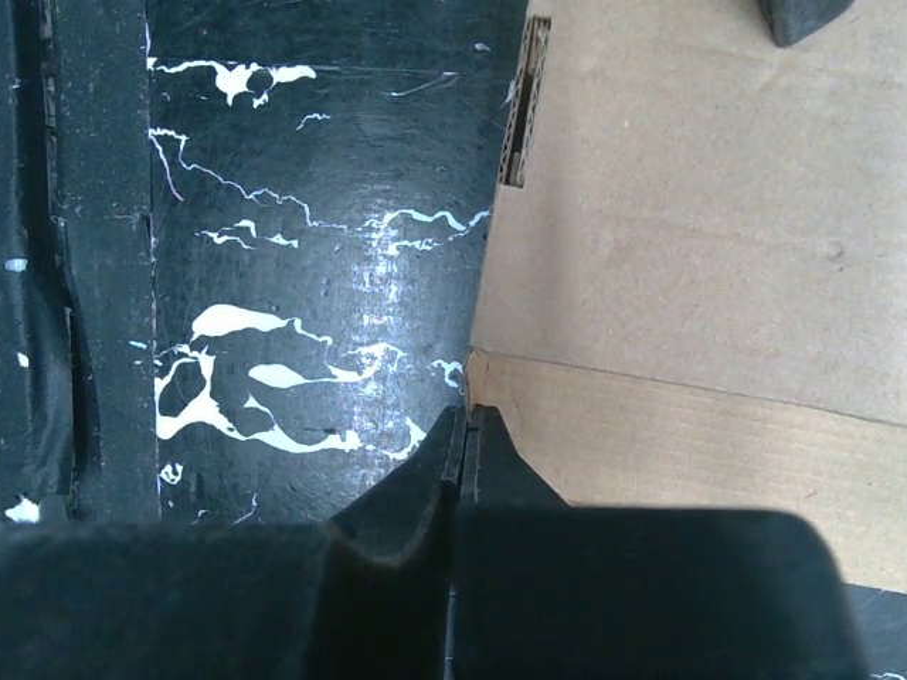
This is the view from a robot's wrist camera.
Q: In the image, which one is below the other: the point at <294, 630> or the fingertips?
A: the point at <294, 630>
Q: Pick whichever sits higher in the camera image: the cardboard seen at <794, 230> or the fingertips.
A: the cardboard seen at <794, 230>
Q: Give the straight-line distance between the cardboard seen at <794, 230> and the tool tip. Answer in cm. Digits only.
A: 8.2
